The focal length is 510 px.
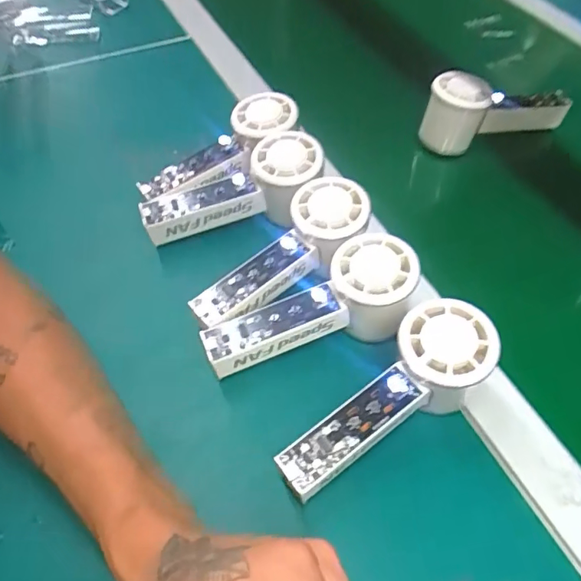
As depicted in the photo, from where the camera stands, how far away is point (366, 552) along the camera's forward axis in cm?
29.2

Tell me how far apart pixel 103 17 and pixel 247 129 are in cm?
46.4

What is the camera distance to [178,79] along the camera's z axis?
0.67 meters

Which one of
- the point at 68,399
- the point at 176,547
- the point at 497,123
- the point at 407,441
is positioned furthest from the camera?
the point at 497,123

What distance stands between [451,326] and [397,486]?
0.335ft

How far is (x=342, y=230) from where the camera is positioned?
13.90 inches

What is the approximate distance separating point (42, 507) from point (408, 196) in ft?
1.47

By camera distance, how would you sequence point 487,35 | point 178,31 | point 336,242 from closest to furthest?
point 336,242 < point 178,31 < point 487,35

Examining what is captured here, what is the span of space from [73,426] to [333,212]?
0.21 meters

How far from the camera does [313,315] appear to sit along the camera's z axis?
334 mm

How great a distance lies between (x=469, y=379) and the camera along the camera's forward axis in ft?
0.96

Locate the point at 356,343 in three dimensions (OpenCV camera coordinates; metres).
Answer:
(0.047, 0.038, 0.365)

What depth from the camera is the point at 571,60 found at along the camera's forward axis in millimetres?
728

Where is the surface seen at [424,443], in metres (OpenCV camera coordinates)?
(0.085, 0.097, 0.325)

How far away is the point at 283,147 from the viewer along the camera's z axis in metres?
0.41

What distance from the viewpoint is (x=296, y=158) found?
0.40 meters

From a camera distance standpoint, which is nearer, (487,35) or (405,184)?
(405,184)

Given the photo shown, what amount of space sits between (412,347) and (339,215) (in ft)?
0.36

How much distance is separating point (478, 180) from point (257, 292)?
1.080 feet

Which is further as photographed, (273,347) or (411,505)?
(273,347)

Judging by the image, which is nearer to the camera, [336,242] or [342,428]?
[342,428]

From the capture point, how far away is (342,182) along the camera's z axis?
37.8cm

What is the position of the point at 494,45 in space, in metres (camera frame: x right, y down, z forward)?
(0.311, -0.374, 0.781)
